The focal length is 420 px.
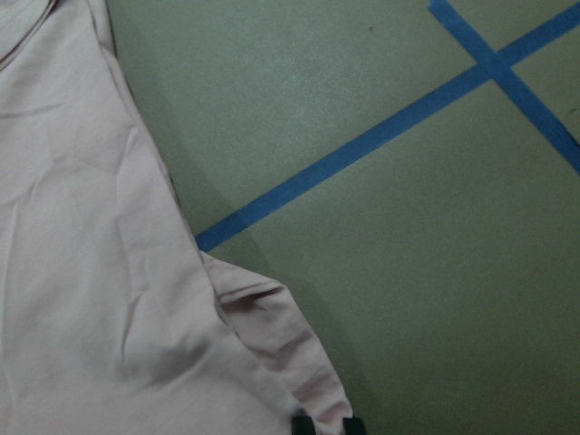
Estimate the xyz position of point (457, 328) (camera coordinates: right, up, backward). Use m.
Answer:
(0.065, -0.044, -0.163)

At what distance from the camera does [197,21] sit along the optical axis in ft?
0.753

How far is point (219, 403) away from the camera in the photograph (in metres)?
0.164

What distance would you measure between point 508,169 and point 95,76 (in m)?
0.208

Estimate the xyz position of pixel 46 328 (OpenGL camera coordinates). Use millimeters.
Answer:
(-109, -50, -186)

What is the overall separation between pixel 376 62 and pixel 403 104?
1.05 inches

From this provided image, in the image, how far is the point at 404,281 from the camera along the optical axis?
0.172 m

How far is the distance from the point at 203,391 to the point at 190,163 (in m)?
0.103

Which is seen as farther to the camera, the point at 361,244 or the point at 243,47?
the point at 243,47

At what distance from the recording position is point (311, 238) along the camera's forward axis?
183 mm

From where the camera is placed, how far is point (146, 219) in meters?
0.188

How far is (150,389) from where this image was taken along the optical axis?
0.170m

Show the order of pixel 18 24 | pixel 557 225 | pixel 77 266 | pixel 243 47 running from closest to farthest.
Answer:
pixel 557 225, pixel 77 266, pixel 243 47, pixel 18 24

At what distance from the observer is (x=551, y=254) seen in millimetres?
166

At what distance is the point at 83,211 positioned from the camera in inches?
7.73

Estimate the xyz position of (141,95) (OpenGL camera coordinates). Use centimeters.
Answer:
(-7.9, 6.3, -22.0)

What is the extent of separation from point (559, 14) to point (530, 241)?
11.2 cm

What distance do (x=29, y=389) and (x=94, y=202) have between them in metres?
0.086

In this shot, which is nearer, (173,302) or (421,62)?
(173,302)

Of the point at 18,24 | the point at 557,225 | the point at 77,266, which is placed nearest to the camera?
the point at 557,225

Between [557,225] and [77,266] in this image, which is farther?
[77,266]

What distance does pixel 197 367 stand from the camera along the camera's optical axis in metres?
0.167

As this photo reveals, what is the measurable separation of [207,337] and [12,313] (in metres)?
0.099
